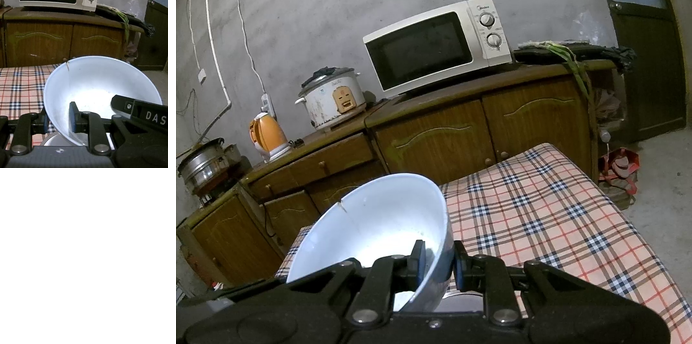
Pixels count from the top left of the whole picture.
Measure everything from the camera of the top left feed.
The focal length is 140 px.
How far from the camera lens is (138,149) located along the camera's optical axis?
6.0 centimetres

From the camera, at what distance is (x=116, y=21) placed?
80.2 cm

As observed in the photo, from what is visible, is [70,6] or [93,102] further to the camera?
[70,6]

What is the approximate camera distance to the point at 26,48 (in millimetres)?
716

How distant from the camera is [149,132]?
0.248ft

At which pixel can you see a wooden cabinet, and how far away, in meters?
(39,40), 0.719 meters

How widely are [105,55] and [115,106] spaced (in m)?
0.770

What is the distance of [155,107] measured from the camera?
110mm

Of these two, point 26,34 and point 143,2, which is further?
point 143,2

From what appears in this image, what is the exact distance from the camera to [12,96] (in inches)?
18.43

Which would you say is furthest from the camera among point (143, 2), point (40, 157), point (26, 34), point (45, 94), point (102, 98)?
point (143, 2)

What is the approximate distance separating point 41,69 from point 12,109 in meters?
0.286

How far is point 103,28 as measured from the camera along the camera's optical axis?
2.628 ft

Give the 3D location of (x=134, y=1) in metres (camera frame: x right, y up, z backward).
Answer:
(0.541, 0.791, -1.152)

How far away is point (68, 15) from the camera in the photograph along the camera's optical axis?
72.2 cm

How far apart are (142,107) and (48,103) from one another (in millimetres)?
91

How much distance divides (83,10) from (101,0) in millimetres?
539

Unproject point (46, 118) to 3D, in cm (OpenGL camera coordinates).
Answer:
(-3.0, -2.9, -11.0)

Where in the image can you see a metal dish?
(54, 140)
